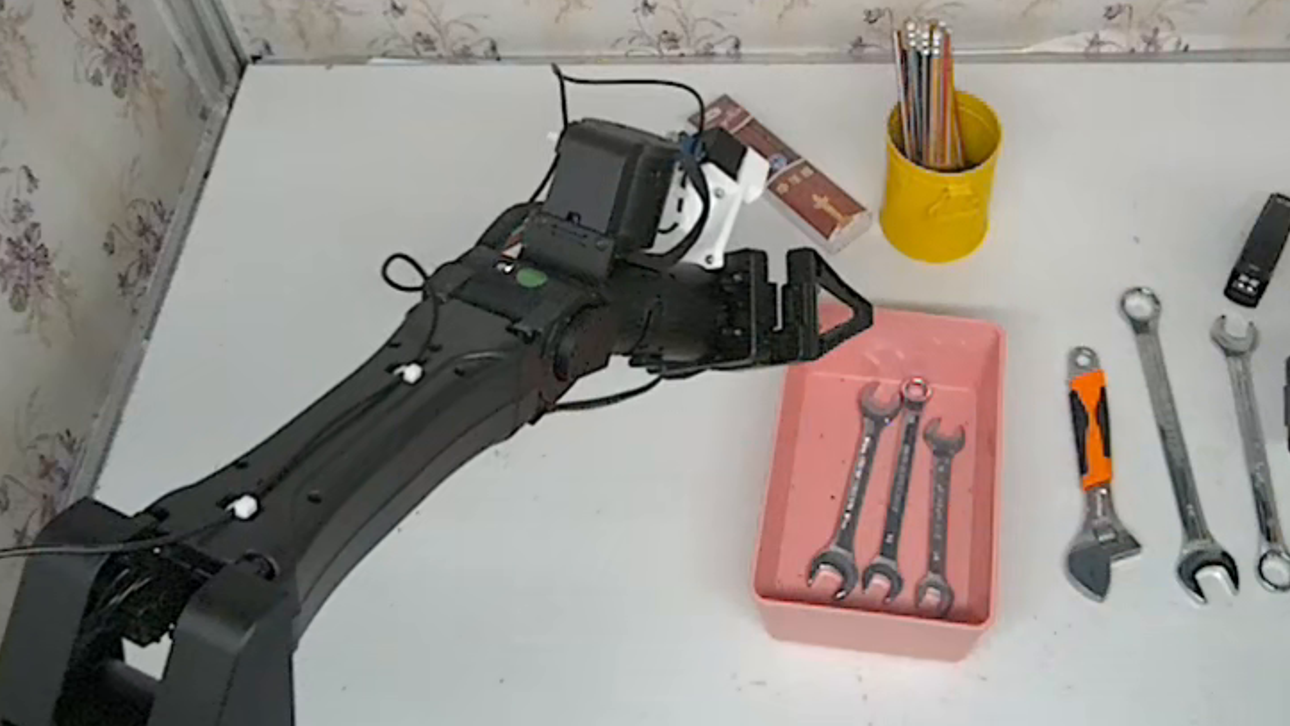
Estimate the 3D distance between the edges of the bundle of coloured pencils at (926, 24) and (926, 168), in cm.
11.7
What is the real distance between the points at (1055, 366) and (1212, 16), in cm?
43.2
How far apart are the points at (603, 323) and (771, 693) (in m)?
0.348
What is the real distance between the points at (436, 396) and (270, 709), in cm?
14.0
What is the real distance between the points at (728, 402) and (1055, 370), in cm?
25.6
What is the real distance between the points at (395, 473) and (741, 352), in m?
0.197
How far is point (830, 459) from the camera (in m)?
0.965
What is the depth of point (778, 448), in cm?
88.2
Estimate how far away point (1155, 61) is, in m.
1.267
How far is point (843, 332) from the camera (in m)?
0.774
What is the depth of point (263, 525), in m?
0.472
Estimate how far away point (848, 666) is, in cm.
87.2
